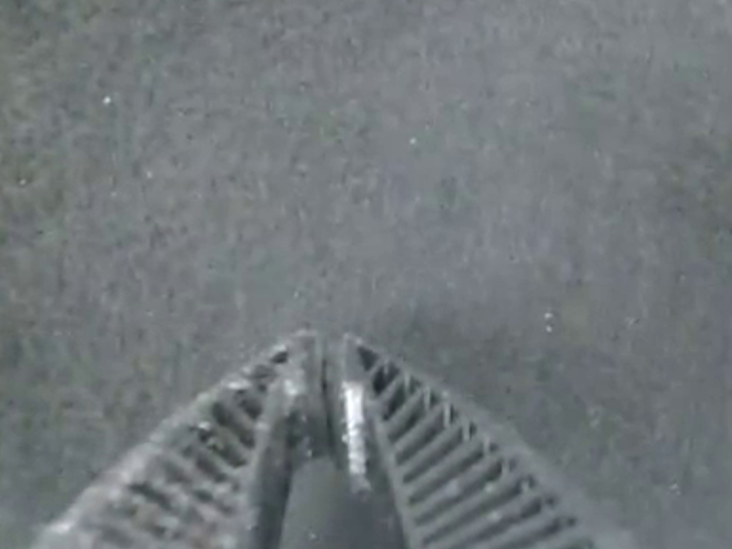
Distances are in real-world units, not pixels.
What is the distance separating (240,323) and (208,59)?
4.9cm

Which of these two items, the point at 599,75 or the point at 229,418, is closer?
the point at 229,418

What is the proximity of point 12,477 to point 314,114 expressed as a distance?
8.1 cm

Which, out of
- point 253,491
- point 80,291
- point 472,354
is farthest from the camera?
point 472,354

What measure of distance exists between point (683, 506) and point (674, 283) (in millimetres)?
46

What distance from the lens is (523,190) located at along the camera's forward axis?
17.6 cm

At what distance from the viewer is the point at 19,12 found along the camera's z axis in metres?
0.150

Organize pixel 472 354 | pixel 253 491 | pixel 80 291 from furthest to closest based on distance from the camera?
1. pixel 472 354
2. pixel 80 291
3. pixel 253 491

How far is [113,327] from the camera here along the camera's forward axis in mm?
147

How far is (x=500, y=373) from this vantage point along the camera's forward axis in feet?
0.555

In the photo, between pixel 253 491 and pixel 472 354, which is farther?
pixel 472 354

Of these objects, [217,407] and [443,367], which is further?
[443,367]

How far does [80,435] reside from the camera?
0.144 m

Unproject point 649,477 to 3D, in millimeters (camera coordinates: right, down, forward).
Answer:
(58, 41, 176)

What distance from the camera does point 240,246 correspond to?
6.14 inches

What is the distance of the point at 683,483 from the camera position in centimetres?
17.9

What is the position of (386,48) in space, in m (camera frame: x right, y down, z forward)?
(0.004, -0.045, 0.171)

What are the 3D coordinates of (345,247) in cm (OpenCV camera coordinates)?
(-0.4, -0.5, 16.2)

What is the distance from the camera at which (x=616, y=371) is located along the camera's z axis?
0.582ft

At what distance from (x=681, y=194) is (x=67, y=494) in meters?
0.137

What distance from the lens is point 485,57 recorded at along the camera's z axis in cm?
17.8

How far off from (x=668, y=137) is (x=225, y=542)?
141 millimetres

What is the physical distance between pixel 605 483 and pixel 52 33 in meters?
0.134
